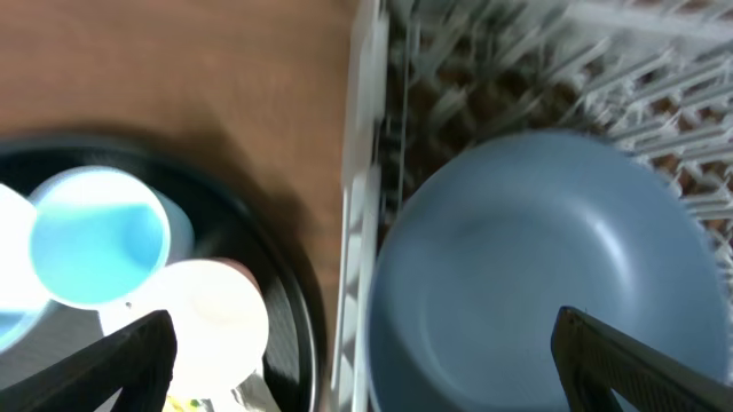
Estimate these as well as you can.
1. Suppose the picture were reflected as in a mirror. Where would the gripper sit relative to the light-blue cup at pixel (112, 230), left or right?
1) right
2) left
2
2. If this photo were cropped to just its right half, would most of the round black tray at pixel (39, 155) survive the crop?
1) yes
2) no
2
